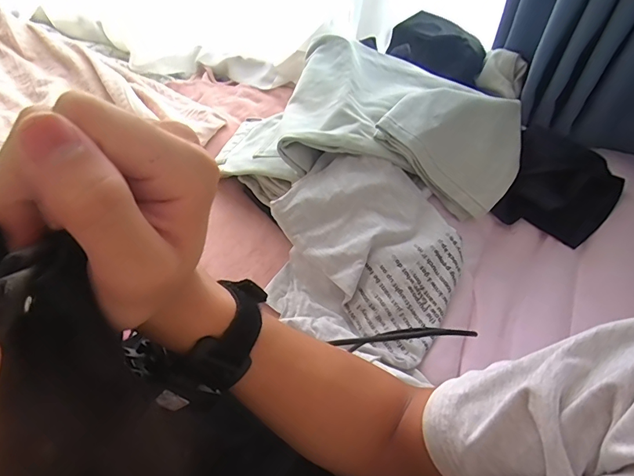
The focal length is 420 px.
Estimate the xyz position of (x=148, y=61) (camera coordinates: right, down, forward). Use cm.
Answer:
(-44.2, -46.3, 109.5)

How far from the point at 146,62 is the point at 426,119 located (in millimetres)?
839

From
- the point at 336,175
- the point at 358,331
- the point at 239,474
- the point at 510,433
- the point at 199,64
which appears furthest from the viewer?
the point at 199,64

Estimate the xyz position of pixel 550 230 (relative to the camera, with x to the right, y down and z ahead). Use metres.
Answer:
(0.363, -0.012, 0.649)

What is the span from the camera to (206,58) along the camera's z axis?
1.068 meters

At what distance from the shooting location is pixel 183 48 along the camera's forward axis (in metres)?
1.080

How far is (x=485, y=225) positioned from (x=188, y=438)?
514mm

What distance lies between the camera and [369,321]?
21.12 inches

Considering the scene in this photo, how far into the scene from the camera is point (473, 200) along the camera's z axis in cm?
62.7

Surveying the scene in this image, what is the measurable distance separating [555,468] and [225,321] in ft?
0.636

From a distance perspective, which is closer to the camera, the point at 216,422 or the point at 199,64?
the point at 216,422

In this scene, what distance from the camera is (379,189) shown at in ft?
1.939

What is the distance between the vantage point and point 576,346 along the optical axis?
24.8 centimetres

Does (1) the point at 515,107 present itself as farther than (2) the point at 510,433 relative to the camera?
Yes

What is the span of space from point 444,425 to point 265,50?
950mm

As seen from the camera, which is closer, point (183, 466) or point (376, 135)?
point (183, 466)

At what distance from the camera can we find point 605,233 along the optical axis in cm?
64.1

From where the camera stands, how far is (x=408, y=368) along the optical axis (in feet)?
1.583

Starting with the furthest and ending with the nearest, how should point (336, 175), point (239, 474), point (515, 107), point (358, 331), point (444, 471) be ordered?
point (515, 107), point (336, 175), point (358, 331), point (239, 474), point (444, 471)

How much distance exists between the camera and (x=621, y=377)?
8.23 inches

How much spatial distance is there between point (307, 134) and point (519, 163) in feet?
1.090

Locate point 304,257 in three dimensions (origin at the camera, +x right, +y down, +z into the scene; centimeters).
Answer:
(-1.7, 2.7, 57.9)

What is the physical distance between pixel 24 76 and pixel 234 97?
0.547m
